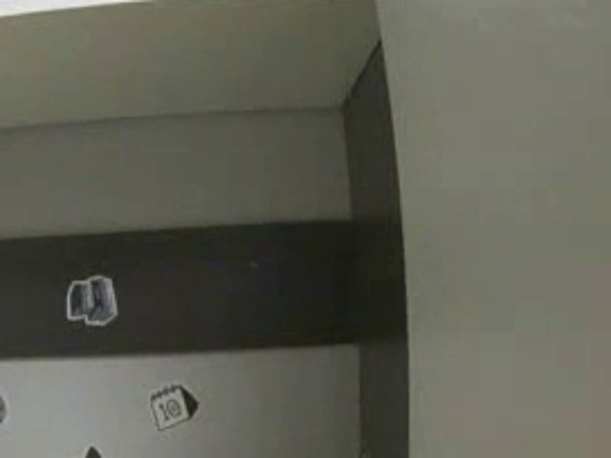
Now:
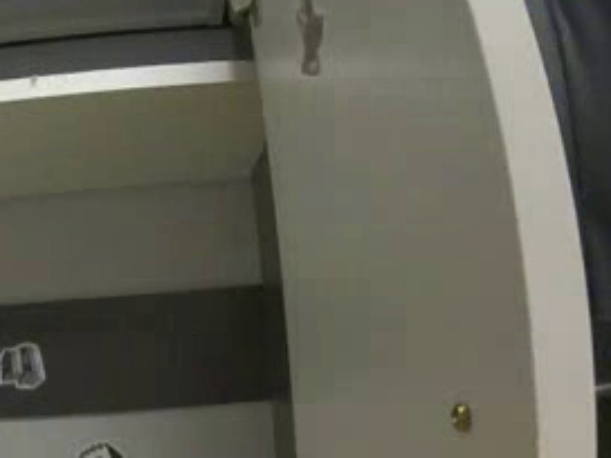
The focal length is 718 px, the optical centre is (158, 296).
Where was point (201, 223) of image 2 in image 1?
[290, 150]
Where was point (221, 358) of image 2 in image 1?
[306, 296]
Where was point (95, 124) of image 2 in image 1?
[184, 38]
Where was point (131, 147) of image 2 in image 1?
[220, 66]
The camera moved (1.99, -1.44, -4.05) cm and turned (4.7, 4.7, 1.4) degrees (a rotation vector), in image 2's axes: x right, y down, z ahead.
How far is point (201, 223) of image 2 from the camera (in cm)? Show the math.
Same point in image 1: (290, 150)
Lens distortion: too large to triangulate
Estimated depth ≈ 67.2 cm
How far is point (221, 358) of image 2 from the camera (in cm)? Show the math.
Same point in image 1: (306, 296)
Lens distortion: too large to triangulate
Estimated depth ≈ 65.8 cm
